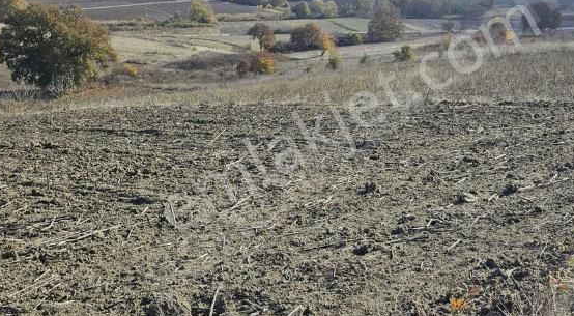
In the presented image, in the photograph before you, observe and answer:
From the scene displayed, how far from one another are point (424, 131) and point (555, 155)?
10.2 ft

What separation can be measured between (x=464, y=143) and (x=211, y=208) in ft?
14.9

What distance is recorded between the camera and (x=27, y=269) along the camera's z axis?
255 inches

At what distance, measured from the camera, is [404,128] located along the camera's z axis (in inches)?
464

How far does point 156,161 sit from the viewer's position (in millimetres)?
10204

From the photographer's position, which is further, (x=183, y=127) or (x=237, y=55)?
(x=237, y=55)

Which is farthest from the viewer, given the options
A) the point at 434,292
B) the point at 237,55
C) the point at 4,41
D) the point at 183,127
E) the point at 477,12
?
the point at 477,12

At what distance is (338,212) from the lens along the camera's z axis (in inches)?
292

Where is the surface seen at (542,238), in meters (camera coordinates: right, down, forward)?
(2.45, 0.78, 5.76)

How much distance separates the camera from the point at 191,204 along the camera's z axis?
8097 millimetres

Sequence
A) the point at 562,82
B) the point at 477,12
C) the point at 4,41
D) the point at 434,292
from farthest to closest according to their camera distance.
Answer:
the point at 477,12 > the point at 4,41 > the point at 562,82 > the point at 434,292

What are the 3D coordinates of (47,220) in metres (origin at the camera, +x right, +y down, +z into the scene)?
(-2.79, 0.72, 7.75)

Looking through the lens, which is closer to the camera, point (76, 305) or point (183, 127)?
point (76, 305)

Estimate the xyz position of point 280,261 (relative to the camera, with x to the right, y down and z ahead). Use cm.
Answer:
(-5, 101, 617)

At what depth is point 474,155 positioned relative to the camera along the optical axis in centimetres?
929

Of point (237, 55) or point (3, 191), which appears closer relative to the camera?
point (3, 191)

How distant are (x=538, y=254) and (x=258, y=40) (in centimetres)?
5045

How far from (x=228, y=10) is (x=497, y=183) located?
73710 millimetres

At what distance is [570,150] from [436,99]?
6.29m

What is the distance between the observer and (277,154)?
34.2 ft

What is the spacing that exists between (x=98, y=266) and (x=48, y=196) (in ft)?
8.47

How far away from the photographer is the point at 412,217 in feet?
22.8

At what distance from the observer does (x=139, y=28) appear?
62.0 m
